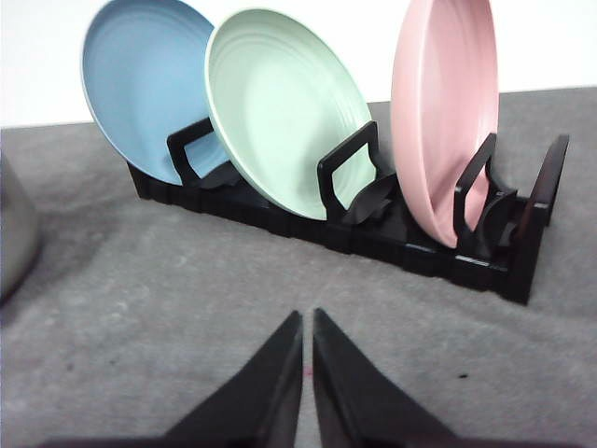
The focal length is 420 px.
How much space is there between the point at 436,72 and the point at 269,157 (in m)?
0.150

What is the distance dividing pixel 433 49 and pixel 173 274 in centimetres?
26.4

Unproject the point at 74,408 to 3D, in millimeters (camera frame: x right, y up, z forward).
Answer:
(-137, -109, 249)

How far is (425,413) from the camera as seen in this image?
7.3 centimetres

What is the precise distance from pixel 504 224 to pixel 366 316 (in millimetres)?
148

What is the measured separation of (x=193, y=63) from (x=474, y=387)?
1.420 ft

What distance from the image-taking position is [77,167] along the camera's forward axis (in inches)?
22.56

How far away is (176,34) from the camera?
46.8 centimetres

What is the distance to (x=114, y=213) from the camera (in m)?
0.453

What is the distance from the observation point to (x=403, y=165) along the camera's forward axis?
249 millimetres

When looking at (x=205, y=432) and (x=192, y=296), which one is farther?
(x=192, y=296)

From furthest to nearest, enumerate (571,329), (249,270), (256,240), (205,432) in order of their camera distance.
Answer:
1. (256,240)
2. (249,270)
3. (571,329)
4. (205,432)

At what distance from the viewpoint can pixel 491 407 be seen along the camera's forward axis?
229mm

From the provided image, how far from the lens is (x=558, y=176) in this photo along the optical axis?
303mm

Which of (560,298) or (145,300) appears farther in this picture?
(145,300)

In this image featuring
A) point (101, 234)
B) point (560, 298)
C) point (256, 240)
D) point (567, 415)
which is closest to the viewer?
point (567, 415)

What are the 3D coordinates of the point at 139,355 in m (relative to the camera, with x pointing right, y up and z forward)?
(-0.111, -0.088, 0.281)

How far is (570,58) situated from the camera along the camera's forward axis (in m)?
0.630

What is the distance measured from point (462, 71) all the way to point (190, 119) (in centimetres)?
29.2

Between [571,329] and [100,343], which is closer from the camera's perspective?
[571,329]

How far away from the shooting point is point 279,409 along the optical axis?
75mm

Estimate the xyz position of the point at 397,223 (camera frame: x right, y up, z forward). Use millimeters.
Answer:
(80, -1, 369)

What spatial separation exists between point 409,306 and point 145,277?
0.214 metres
